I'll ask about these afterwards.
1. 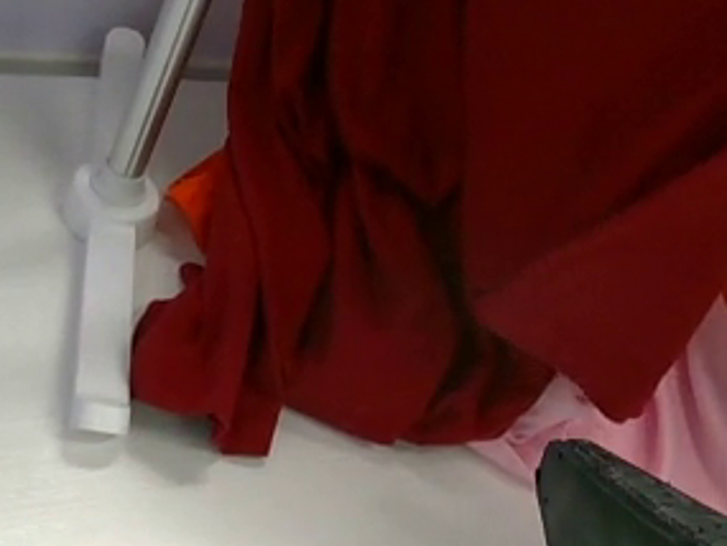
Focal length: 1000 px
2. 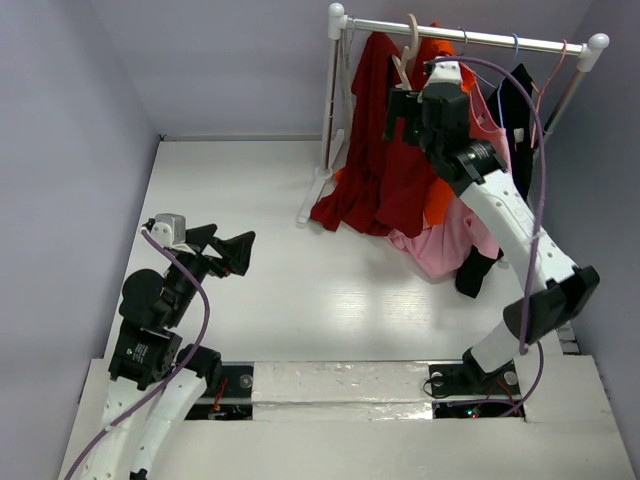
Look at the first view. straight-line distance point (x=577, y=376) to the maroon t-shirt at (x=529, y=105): 14.5 centimeters
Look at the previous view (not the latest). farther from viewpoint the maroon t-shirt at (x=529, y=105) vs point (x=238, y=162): Point (x=238, y=162)
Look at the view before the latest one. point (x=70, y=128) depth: 68.0 centimeters
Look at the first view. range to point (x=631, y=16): 49.2 centimeters
